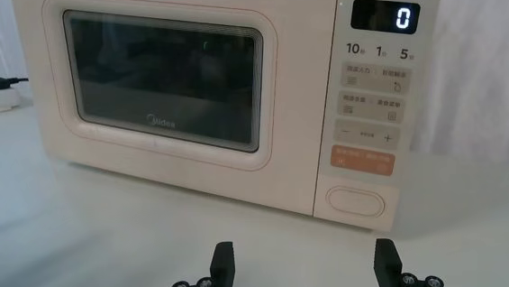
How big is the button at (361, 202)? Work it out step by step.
Real size ≈ 5.5 cm
Opposite edges: (327, 197), (383, 206)
Size in the image = sqrt((383 - 327)^2 + (206 - 197)^2) = 57 px
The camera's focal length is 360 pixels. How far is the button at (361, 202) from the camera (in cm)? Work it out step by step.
Depth = focal length * real size / size in the image = 360 * 5.5 / 57 = 34.7 cm
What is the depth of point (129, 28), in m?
0.352
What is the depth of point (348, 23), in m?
0.294
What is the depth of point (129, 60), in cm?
36.8
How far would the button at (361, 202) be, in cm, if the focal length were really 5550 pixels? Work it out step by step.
Depth = focal length * real size / size in the image = 5550 * 5.5 / 57 = 535.5 cm
